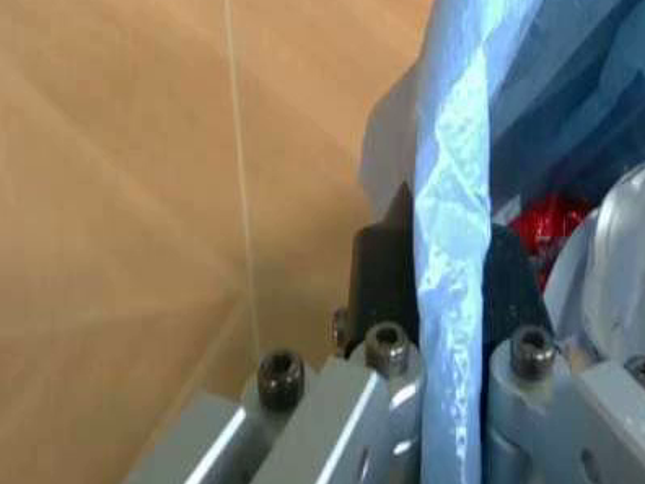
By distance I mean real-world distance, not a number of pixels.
Q1. distance pixel 264,183 and pixel 212,294
A1. 8.7 centimetres

Q2. quick q: pixel 264,183 under 20 centimetres from the cam? (Y/N)
A2. N

Q3. For this image, is the camera closer to pixel 134,277 or not, when compared with pixel 624,56? (Y/N)
A3. N

Q4. Give me the depth of pixel 30,181.
A4. 45.7 centimetres

